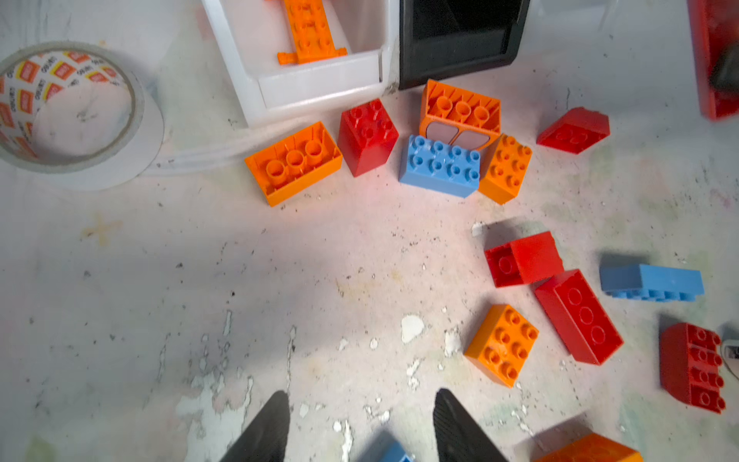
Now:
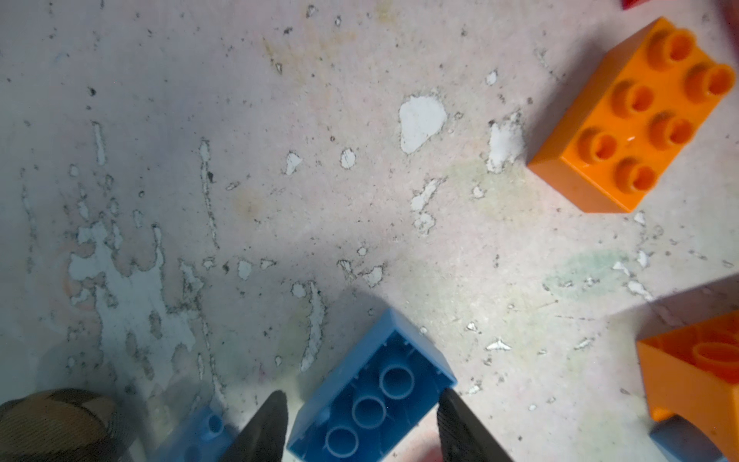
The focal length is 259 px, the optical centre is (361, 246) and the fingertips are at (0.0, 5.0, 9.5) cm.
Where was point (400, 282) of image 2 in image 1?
[400, 421]
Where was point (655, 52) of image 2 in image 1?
[508, 317]
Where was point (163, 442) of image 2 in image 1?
out of view
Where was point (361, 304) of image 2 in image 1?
[376, 437]
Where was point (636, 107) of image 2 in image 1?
[504, 341]
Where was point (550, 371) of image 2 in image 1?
out of view
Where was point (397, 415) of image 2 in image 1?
out of view
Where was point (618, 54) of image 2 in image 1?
[496, 311]
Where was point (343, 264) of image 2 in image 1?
[366, 408]
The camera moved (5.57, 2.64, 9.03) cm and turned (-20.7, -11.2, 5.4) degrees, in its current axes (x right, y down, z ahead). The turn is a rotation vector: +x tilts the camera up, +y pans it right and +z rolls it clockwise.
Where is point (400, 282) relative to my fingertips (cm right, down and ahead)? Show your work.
In image 1: (400, 421)
Lens distortion: small
Without the rotation = (400, 421) rotated by (20.7, 11.2, -5.4) degrees = (455, 307)
Disparity in x = 455 - 400 = 55 px
Pixels from centre = 455 - 361 = 94 px
Depth = (focal length * move right - pixels from centre * move ahead) / disparity = (259 * 5.57 - 94 * 9.03) / 55 = (1442.63 - 848.82) / 55 = 593.81 / 55 = 10.8 cm
Right of the camera = (x - centre x) * depth / focal length = (400 - 361) * 10.8 / 259 = 1.6 cm
Down from the camera = (y - centre y) * depth / focal length = (282 - 246) * 10.8 / 259 = 1.5 cm
From the fingertips = (right, down, depth) - fingertips = (1.6, 1.5, 10.8) - (0.0, 5.0, 9.5) = (1.6, -3.5, 1.3) cm
Between the fingers? no
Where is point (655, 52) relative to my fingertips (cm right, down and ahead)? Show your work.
In image 1: (508, 317)
Lens distortion: small, but non-square pixels can throw off triangulation
Depth: about 8.1 cm
Right of the camera: about 9.2 cm
Down from the camera: about -5.7 cm
From the fingertips = (right, down, depth) - fingertips = (9.2, -5.7, 8.1) - (0.0, 5.0, 9.5) = (9.2, -10.7, -1.4) cm
Between the fingers? no
